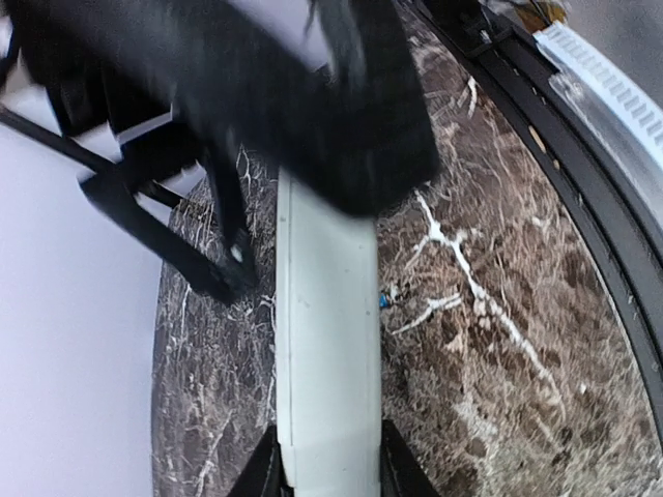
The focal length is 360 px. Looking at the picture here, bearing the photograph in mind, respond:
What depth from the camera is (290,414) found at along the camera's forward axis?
0.243 ft

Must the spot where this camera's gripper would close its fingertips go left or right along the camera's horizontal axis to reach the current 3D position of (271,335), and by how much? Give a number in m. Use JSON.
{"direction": "left", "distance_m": 0.063}

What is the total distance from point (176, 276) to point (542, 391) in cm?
64.2

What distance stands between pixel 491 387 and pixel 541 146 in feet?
0.69

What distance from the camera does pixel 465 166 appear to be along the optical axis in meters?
0.31

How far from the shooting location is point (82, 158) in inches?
28.07

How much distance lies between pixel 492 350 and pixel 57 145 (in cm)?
93.6

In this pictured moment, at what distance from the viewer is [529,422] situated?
199 millimetres

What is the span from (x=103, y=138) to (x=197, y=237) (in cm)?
38.0

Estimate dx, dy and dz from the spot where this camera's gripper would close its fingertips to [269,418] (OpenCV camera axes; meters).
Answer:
(-0.062, 0.136, 0.274)

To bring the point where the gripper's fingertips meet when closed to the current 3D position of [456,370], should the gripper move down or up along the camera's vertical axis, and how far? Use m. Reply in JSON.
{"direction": "down", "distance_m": 0.040}

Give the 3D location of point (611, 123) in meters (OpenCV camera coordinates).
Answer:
(0.240, -0.105, 0.214)

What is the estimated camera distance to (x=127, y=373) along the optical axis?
605 mm

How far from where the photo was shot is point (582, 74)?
0.798 ft

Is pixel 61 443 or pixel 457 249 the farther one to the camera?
pixel 61 443

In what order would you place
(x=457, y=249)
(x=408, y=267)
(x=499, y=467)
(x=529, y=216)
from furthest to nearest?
(x=408, y=267)
(x=457, y=249)
(x=529, y=216)
(x=499, y=467)

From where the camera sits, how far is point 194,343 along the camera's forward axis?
53.3 centimetres

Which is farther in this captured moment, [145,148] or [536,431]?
[536,431]

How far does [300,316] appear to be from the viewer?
3.07 inches

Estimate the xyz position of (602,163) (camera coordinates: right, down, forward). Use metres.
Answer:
(0.224, -0.069, 0.218)

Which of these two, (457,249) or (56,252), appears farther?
(56,252)

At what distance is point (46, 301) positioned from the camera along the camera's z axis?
0.53 m

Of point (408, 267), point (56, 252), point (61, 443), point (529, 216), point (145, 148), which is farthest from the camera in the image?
point (56, 252)

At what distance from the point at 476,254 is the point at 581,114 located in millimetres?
160

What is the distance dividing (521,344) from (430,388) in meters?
0.08

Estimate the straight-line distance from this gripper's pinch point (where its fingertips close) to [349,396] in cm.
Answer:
2.9

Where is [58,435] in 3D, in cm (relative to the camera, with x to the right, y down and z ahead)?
(-45.9, 32.2, 43.8)
